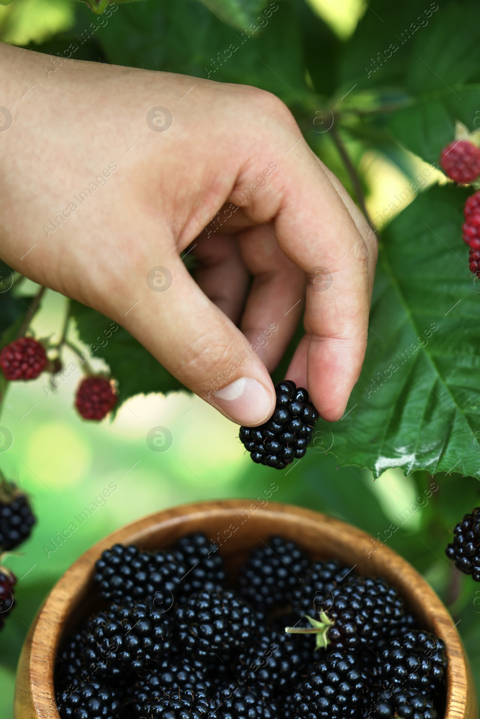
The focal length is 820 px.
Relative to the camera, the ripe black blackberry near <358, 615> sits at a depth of 0.204 m.
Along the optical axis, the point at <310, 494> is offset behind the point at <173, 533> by 0.063 m.
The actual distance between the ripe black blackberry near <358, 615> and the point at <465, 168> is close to 0.120 m.
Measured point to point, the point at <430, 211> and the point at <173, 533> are 0.118 m apart.
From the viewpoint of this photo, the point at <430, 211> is 0.235 m away.
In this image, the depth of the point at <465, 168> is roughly 0.219 m.
